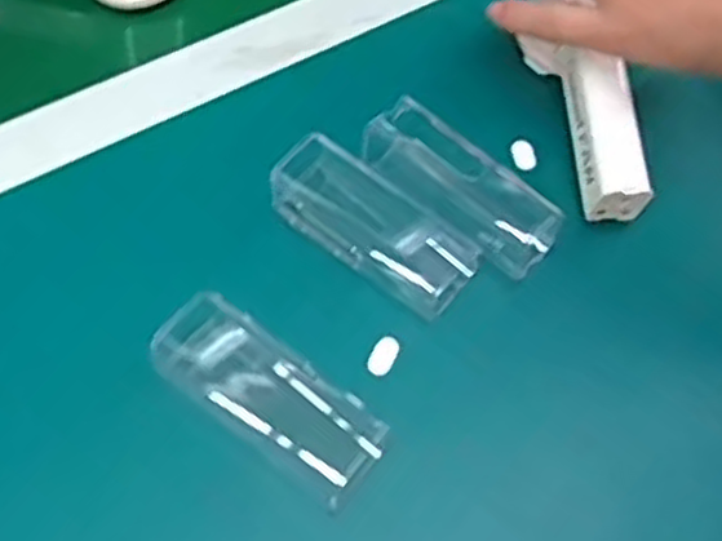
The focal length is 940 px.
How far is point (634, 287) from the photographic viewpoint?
20.49 inches

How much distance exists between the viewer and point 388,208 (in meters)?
0.458

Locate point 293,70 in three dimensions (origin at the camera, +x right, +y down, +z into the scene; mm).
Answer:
(-37, -110, 512)

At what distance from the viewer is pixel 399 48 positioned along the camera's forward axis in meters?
0.514

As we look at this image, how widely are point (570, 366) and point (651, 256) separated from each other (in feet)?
0.264

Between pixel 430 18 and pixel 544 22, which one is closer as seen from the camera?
pixel 544 22

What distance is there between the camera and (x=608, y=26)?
43.2 centimetres

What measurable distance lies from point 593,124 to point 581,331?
115 mm

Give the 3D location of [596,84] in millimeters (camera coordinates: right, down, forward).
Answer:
(118, -94, 467)

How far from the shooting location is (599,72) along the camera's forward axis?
466 millimetres

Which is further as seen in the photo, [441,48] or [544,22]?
[441,48]

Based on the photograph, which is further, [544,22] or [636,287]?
[636,287]

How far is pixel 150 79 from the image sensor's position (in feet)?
1.682

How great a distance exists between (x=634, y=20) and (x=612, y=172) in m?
0.073

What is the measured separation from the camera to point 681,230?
0.524 meters

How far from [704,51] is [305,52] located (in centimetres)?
21.7

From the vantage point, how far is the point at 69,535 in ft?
1.349

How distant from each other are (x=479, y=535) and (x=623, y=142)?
203 millimetres

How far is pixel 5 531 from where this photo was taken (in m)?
0.400

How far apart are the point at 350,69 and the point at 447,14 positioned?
0.065 m

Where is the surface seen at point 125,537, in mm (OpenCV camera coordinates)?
(-103, 117, 422)
